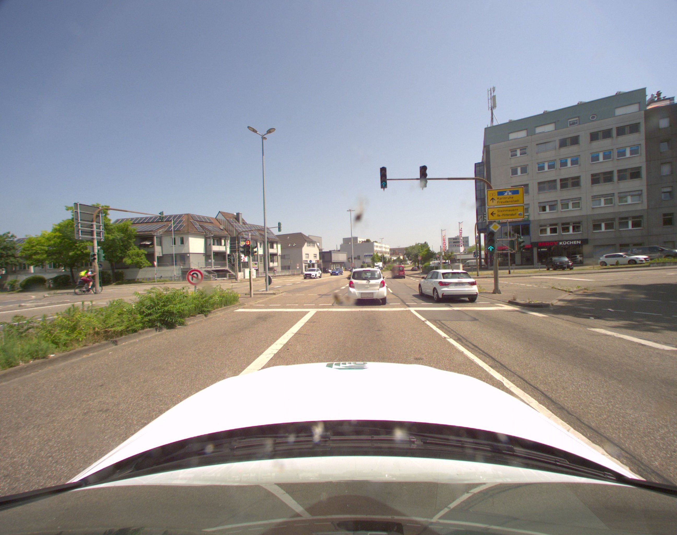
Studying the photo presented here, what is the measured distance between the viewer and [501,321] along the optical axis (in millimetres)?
6918

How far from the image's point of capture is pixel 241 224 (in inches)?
2039

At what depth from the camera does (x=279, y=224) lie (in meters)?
31.7

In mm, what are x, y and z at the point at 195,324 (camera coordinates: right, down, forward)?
(-4242, 1663, 7261)

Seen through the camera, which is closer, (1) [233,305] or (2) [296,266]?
(1) [233,305]

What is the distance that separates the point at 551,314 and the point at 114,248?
47642 mm

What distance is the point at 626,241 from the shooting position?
1344 inches

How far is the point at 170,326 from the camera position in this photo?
6.79 m

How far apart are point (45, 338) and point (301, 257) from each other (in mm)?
68473

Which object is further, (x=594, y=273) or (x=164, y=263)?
(x=164, y=263)

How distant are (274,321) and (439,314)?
5.14 m

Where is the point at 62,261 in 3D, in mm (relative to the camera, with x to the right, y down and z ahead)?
(-39907, -570, 35972)

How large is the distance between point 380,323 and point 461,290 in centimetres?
495

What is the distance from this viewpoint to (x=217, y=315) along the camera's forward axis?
8877mm

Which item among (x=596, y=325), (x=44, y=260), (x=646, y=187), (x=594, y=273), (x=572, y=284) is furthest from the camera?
(x=44, y=260)

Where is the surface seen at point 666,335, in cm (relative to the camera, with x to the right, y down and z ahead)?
(684, 144, 536)

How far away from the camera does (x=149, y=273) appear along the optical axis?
40.6m

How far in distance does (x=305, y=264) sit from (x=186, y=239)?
35.6 meters

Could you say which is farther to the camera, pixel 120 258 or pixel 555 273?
pixel 120 258

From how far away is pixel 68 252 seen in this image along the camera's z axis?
34.8 meters

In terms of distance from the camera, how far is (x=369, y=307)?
32.7ft

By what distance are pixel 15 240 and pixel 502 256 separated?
3188 inches

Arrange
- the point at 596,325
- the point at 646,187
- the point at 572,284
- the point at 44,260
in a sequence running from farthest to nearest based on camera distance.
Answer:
the point at 44,260 > the point at 646,187 > the point at 572,284 > the point at 596,325
